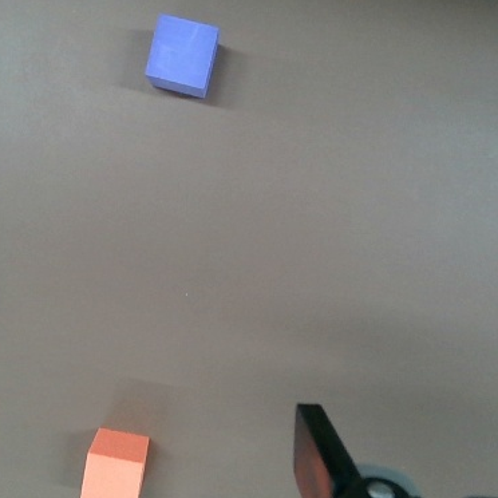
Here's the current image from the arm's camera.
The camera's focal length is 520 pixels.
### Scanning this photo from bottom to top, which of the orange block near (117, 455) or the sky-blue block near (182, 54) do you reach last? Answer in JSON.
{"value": "the sky-blue block"}

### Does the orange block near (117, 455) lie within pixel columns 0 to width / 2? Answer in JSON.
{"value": "yes"}

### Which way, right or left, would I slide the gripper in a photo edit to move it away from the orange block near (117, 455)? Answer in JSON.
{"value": "right"}

